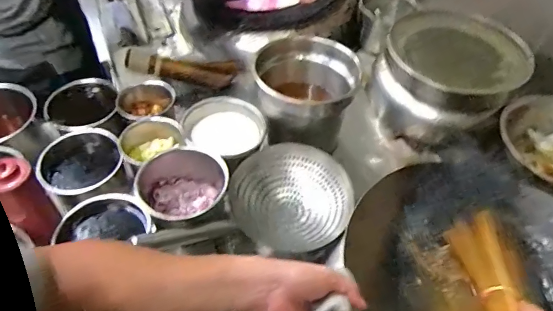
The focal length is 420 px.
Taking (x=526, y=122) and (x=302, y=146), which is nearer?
(x=302, y=146)

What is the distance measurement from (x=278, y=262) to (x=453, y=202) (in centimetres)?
40.4

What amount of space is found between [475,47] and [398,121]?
0.302 m

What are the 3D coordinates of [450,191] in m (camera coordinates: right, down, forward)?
(0.308, 0.064, 0.738)

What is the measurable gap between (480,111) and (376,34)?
50.1cm

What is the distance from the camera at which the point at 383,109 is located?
1142 millimetres

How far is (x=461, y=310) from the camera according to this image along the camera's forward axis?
0.658m

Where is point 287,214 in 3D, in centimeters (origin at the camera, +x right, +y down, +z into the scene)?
(2.2, 12.3, 86.3)

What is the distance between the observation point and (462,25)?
1094mm

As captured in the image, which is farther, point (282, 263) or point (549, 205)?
point (549, 205)

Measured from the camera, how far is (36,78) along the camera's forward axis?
3.605 feet

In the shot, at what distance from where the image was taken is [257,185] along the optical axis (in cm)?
88.2

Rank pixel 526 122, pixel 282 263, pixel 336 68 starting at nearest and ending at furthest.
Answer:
pixel 282 263
pixel 336 68
pixel 526 122

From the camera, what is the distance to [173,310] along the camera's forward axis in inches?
17.31

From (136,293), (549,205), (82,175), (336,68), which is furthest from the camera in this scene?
(336,68)

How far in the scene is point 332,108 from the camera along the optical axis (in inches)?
33.42

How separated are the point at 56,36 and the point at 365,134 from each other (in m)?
0.827

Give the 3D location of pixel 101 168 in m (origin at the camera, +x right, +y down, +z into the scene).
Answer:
(-0.373, 0.028, 0.886)

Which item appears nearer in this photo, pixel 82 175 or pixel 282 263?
pixel 282 263

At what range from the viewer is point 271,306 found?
470 millimetres

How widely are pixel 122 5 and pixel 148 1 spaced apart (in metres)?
0.201

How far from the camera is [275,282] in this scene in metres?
0.473

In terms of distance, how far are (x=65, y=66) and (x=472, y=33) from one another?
107.5cm
